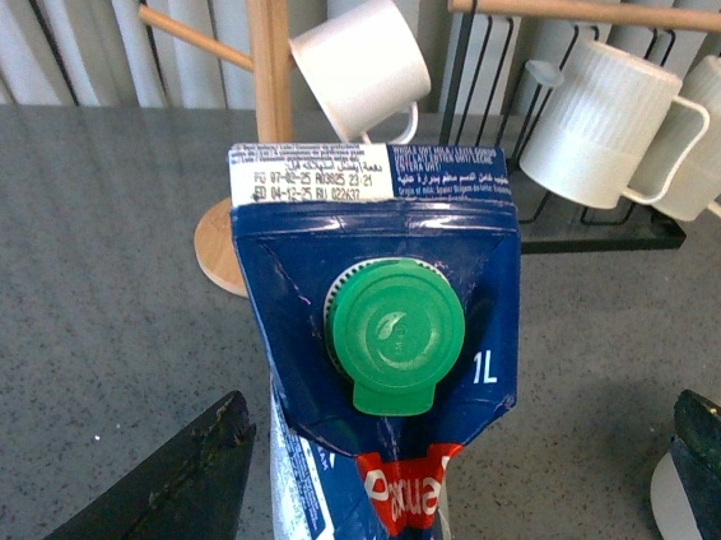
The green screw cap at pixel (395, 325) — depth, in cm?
It's 10.8 cm away.

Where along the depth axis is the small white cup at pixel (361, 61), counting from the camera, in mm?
The small white cup at pixel (361, 61) sits about 291 mm away.

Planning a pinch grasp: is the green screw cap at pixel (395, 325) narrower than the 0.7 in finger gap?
No

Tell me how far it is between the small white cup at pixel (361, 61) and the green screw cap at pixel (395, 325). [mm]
Roughly 231 mm in a straight line.

